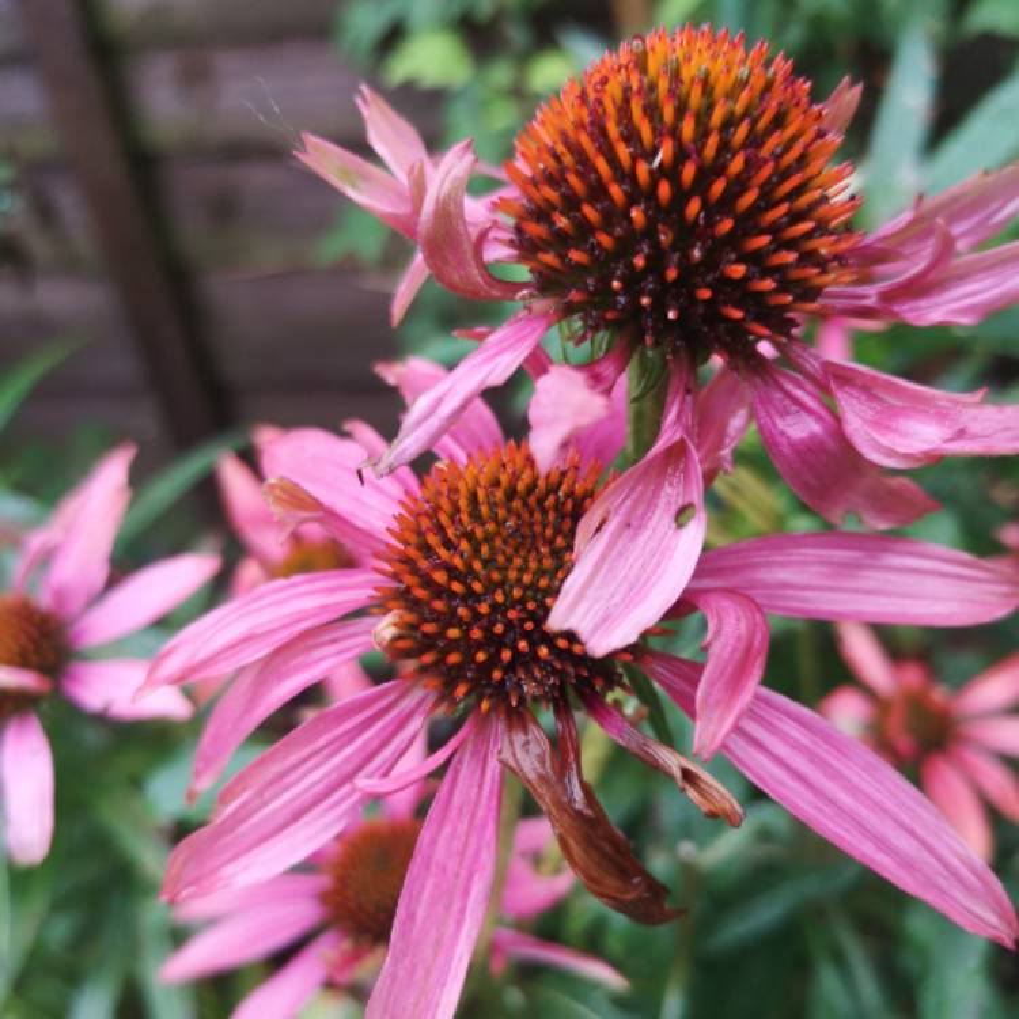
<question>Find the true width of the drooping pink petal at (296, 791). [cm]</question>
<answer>About 1.1 centimetres.</answer>
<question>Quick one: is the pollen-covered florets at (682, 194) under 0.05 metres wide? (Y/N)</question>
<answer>Y.</answer>
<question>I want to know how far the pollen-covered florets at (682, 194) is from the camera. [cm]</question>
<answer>It's 17.6 centimetres away.</answer>
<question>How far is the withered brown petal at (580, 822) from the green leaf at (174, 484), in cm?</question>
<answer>Approximately 17.3 centimetres.</answer>
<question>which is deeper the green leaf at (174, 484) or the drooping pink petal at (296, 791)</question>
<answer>That's the green leaf.</answer>
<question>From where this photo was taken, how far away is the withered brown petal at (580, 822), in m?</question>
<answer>0.160 metres or so.</answer>
